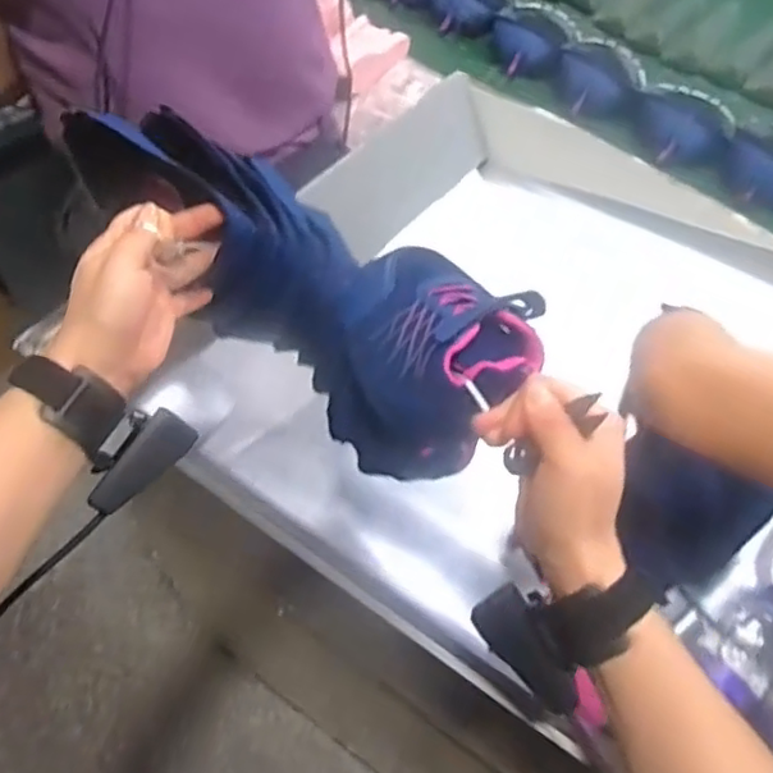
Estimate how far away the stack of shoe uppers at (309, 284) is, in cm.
56.3
